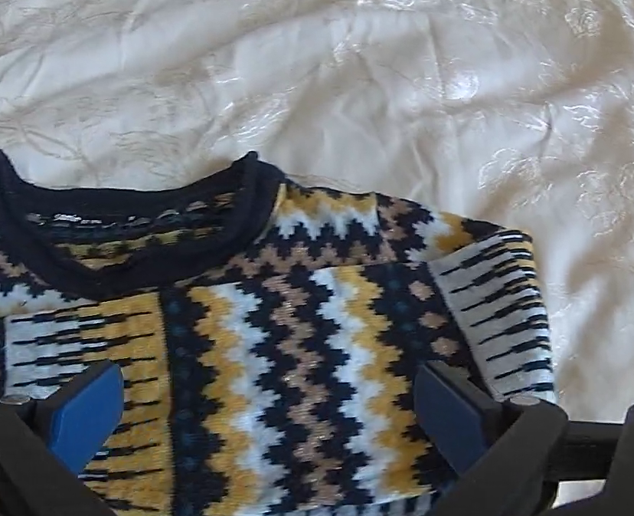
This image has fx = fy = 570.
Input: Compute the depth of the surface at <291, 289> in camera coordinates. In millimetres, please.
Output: 290 mm
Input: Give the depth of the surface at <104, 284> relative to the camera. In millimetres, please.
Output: 298 mm
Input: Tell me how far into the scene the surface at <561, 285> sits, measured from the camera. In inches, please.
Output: 11.9 in
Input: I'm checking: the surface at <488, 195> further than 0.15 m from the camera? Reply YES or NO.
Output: YES
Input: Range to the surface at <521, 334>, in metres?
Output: 0.267 m
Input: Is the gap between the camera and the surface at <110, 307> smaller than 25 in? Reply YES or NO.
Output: YES
